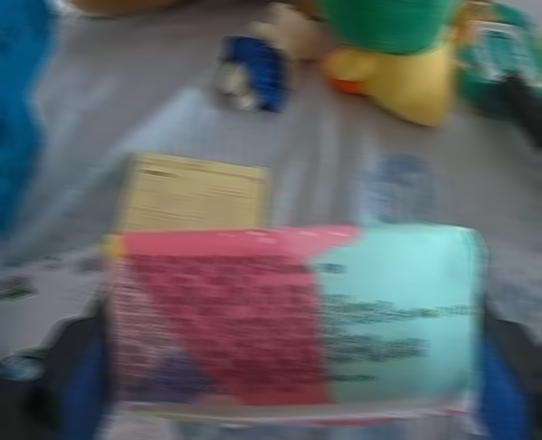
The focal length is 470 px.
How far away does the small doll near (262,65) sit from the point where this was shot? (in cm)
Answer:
38.2 cm
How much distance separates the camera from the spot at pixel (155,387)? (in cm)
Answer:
9.5 cm
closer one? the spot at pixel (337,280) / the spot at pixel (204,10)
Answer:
the spot at pixel (337,280)
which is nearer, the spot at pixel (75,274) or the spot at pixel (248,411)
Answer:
the spot at pixel (248,411)
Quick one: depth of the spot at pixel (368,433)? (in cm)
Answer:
28.7 cm
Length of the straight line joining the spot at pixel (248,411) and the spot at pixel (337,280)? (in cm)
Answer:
3.4 cm
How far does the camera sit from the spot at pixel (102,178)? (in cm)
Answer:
36.2 cm
